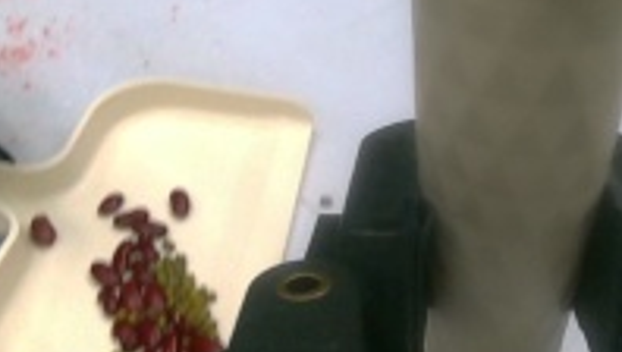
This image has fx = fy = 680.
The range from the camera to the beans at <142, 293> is 295 millimeters.
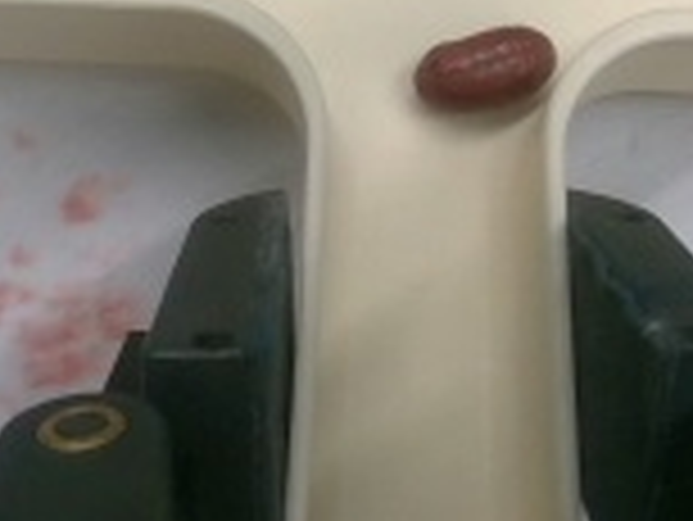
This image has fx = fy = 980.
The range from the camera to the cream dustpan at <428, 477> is 96 millimeters.
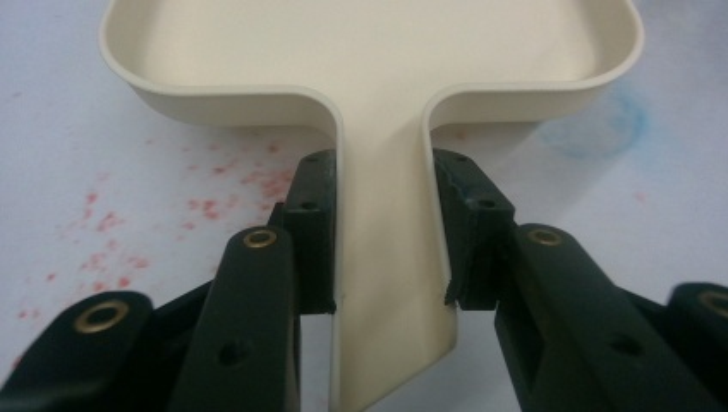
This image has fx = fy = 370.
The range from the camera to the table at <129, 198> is 153 millimeters.
